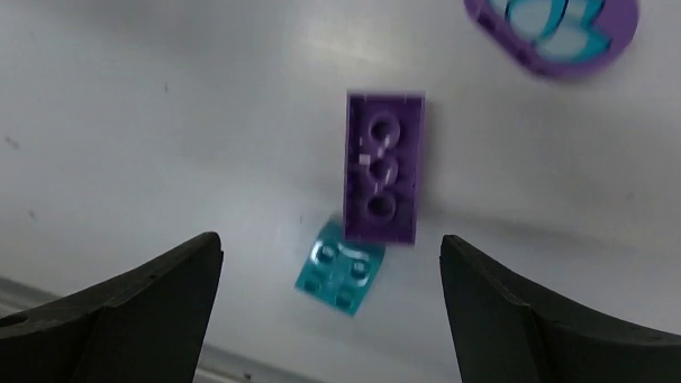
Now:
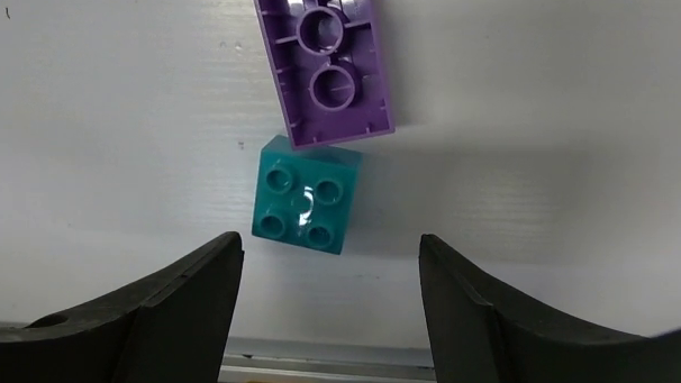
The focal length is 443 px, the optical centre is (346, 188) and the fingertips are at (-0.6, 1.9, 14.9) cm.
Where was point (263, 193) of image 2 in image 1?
[311, 261]
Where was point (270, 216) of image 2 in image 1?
[312, 279]
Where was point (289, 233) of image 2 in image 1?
[322, 293]
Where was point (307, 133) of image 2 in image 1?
[355, 229]
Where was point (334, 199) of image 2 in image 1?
[361, 278]
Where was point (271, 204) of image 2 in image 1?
[314, 271]
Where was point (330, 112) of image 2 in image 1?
[374, 222]
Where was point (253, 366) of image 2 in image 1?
out of view
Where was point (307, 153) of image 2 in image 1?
[350, 242]
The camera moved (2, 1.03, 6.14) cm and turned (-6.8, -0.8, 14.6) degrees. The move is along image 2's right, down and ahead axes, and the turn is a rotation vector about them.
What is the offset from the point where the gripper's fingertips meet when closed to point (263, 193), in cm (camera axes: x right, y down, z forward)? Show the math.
In image 1: (311, 261)
Lens distortion: small
Corrected for the turn = (311, 261) rotated by (6.8, 0.8, -14.6) degrees = (330, 214)
Disparity in x = 330 - 263 = 67 px
Pixels from centre = 330 - 346 = -16 px
Depth = (focal length * move right - pixels from centre * move ahead) / disparity = (443 * 2 - (-16) * 6.14) / 67 = (886 - (-98.24)) / 67 = 984.24 / 67 = 14.7 cm
Right of the camera = (x - centre x) * depth / focal length = (263 - 346) * 14.7 / 443 = -2.8 cm
Down from the camera = (y - centre y) * depth / focal length = (193 - 188) * 14.7 / 443 = 0.2 cm
Offset = (right, down, depth) - fingertips = (-2.8, 0.2, 14.7) - (-0.6, 1.9, 14.9) = (-2.2, -1.7, -0.2) cm
Between the fingers? maybe
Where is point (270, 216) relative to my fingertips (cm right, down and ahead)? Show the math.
In image 1: (312, 279)
Lens distortion: small
Corrected for the turn = (312, 279) rotated by (6.8, 0.8, -14.6) degrees = (336, 230)
Disparity in x = 336 - 270 = 66 px
Pixels from centre = 336 - 346 = -10 px
Depth = (focal length * move right - pixels from centre * move ahead) / disparity = (443 * 2 - (-10) * 6.14) / 66 = (886 - (-61.4)) / 66 = 947.4 / 66 = 14.4 cm
Right of the camera = (x - centre x) * depth / focal length = (270 - 346) * 14.4 / 443 = -2.5 cm
Down from the camera = (y - centre y) * depth / focal length = (216 - 188) * 14.4 / 443 = 0.9 cm
Offset = (right, down, depth) - fingertips = (-2.5, 0.9, 14.4) - (-0.6, 1.9, 14.9) = (-1.9, -1.0, -0.5) cm
Between the fingers? maybe
